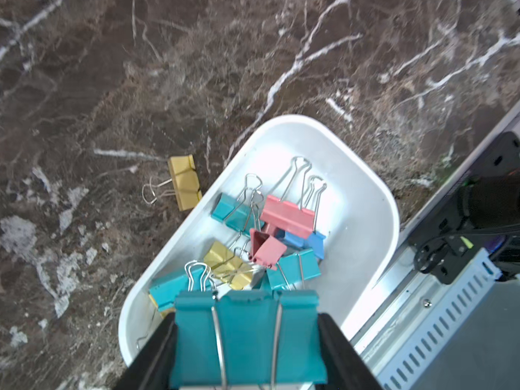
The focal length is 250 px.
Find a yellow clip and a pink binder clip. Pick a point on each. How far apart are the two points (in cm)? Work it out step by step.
Yellow clip: pixel (225, 263), depth: about 24.8 cm
Pink binder clip: pixel (287, 216), depth: about 24.6 cm
Offset across the image: about 7.5 cm
Depth offset = 24.8 - 24.6 = 0.2 cm
Total distance = sqrt(offset across the image^2 + depth offset^2) = sqrt(7.5^2 + 0.2^2) = 7.5 cm
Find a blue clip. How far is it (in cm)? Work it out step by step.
Position in the image: (245, 309)
Edges: (177, 340), (318, 335)
Size in the image = sqrt((318 - 177)^2 + (340 - 335)^2) = 141 px
Real size: about 4.5 cm
Distance from the camera = focal length * real size / size in the image = 250 * 4.5 / 141 = 8.0 cm
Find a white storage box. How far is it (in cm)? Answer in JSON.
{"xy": [357, 222], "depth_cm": 27.6}
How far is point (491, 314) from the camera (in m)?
0.31
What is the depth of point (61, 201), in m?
0.25
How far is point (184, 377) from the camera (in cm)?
7.3
